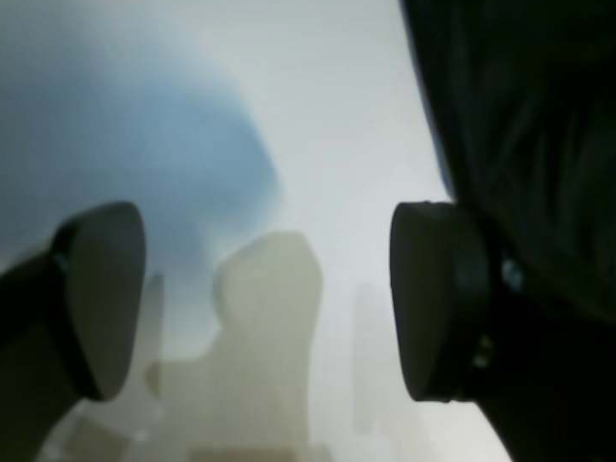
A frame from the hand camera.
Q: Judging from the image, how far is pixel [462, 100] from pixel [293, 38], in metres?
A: Around 0.062 m, point to point.
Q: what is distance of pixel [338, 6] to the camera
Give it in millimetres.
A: Roughly 153 mm.
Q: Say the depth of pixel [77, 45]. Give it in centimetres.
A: About 13.4 cm.
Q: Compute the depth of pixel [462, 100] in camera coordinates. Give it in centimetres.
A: Roughly 16.6 cm.
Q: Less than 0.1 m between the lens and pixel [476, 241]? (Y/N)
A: Y.
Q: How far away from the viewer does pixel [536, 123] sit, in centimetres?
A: Somewhere near 17.8 cm.
